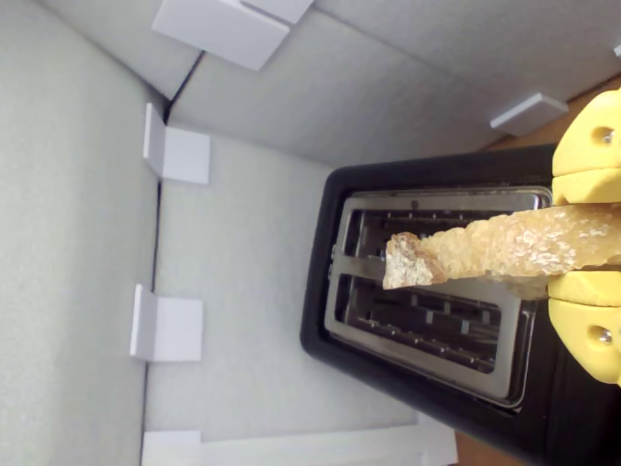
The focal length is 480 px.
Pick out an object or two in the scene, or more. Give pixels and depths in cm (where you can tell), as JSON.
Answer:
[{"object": "bread", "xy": [514, 248]}, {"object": "toaster", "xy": [346, 195], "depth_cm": 57.3}]

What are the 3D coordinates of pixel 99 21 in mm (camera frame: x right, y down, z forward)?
(-214, -213, 487)

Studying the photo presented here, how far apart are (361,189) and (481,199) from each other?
0.537 ft

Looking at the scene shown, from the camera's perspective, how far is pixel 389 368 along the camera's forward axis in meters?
0.473

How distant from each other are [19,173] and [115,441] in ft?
0.832

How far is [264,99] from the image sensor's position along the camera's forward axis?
0.619m

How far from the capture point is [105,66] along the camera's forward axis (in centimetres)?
52.2

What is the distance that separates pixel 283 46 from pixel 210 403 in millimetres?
415

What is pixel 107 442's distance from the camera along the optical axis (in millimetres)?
427

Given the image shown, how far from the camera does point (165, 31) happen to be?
50.8 cm

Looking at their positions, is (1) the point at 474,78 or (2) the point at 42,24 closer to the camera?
(2) the point at 42,24

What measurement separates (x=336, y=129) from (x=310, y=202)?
0.116 metres

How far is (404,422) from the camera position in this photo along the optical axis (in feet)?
2.271

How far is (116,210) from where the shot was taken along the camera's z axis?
1.647 ft

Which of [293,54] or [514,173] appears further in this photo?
[293,54]

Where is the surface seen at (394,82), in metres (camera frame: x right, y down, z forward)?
(0.103, -0.184, 0.600)

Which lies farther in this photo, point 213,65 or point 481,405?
point 213,65

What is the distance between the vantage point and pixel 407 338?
1.572ft
